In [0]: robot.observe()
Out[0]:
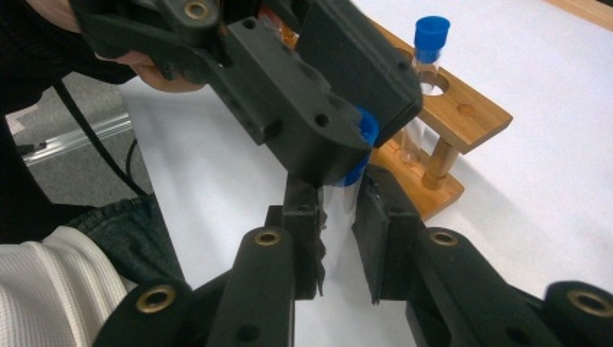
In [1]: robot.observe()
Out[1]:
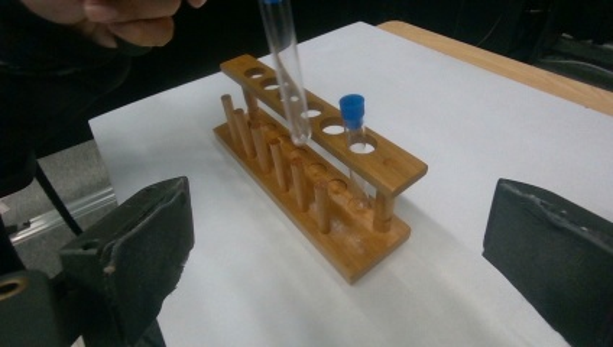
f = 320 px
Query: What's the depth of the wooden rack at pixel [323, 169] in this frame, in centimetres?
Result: 31.1 cm from the camera.
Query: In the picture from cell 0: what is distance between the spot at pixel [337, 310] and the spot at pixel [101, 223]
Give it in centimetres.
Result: It comes to 23.4 cm.
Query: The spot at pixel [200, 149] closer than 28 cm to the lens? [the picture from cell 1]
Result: no
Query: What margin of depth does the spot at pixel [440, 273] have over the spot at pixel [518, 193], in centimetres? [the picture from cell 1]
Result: It's 16.9 cm farther away.
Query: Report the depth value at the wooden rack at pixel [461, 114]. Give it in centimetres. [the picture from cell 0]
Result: 16.9 cm or so.
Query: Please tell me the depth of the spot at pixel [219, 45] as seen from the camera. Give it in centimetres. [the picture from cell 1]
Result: Looks like 98.7 cm.
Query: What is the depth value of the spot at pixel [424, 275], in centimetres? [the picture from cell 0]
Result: It's roughly 6.6 cm from the lens.
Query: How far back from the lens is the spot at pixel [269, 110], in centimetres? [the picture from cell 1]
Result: Its depth is about 42.0 cm.
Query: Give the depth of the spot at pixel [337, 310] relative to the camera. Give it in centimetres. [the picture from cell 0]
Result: Estimated at 19.4 cm.
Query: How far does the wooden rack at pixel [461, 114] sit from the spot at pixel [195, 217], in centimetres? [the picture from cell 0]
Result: Looks like 19.1 cm.
